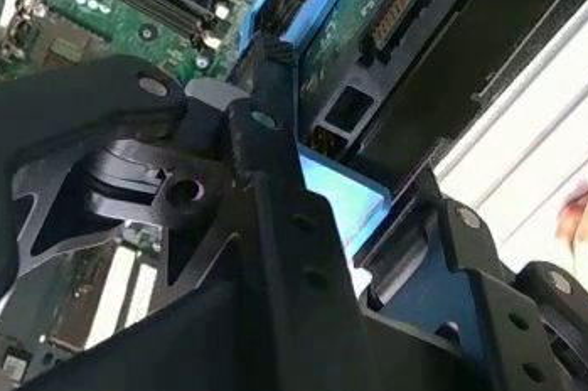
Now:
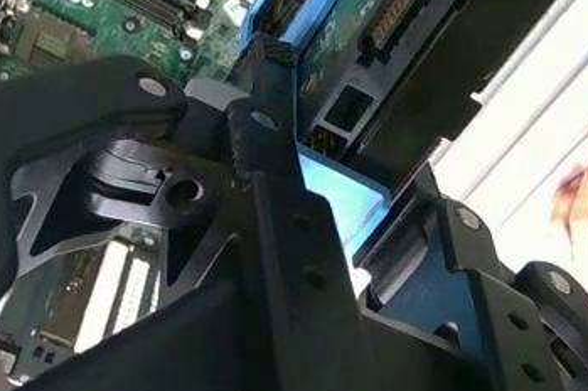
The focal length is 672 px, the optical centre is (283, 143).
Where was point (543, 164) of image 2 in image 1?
[550, 178]
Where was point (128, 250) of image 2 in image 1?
[136, 255]
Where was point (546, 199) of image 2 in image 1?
[552, 213]
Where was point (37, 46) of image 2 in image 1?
[52, 51]
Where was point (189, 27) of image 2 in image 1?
[207, 37]
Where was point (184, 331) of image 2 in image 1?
on the gripper
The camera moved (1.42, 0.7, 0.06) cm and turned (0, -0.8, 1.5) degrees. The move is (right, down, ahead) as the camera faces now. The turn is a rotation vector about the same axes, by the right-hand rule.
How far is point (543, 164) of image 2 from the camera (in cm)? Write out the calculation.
Match in image 1: (550, 178)
Lens distortion: small
Without the rotation = (550, 178) rotated by (0, 0.8, -1.5) degrees = (562, 171)
Shift in x = 562 − 543 = 19 px
Pixels from centre = 562 − 283 = 279 px
Depth = (focal length × move right − pixels from centre × move ahead) ÷ shift = (672 × 1.42 − 279 × 0.06) ÷ 19 = (954.24 − 16.74) ÷ 19 = 937.5 ÷ 19 = 49.3 cm
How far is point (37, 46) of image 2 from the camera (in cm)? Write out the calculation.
Match in image 1: (52, 51)
Lens distortion: small
Without the rotation = (52, 51) rotated by (0, 0.8, -1.5) degrees = (60, 57)
Shift in x = 60 − 37 = 23 px
Pixels from centre = 60 − 283 = -223 px
Depth = (focal length × move right − pixels from centre × move ahead) ÷ shift = (672 × 1.42 − (-223) × 0.06) ÷ 23 = (954.24 − (-13.38)) ÷ 23 = 967.62 ÷ 23 = 42.1 cm
